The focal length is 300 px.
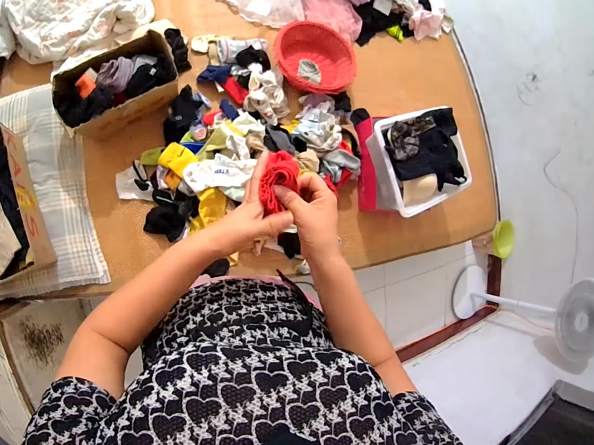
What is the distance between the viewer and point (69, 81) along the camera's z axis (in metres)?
0.532

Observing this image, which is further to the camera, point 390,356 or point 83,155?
point 83,155

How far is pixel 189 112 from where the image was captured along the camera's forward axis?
784mm

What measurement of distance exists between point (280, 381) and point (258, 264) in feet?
2.064

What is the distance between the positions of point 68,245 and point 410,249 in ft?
3.704

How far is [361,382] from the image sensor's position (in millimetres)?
240

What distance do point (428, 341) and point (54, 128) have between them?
216.3cm

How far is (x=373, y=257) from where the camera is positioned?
3.303ft

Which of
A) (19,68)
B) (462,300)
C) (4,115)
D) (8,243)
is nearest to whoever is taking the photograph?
(8,243)

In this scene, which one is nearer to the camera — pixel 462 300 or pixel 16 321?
pixel 16 321

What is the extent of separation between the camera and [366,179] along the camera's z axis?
0.949m

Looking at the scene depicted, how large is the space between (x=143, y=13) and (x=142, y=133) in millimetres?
452

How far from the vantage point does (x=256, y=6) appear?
2.761ft

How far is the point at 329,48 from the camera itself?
897 mm

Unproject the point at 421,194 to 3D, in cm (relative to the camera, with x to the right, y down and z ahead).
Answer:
(37.7, -7.7, 83.1)

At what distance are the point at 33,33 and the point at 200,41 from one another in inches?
23.30

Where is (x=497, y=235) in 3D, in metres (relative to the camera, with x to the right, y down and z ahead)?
(1.313, 0.115, 1.592)

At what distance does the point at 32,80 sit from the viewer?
24.73 inches

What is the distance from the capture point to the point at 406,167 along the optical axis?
0.775m

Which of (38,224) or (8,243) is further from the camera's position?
(38,224)

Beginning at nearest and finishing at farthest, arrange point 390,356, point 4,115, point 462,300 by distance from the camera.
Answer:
point 390,356 → point 4,115 → point 462,300

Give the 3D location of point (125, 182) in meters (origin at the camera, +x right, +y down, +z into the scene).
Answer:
(-0.491, -0.110, 0.744)

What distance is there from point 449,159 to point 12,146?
48.29 inches
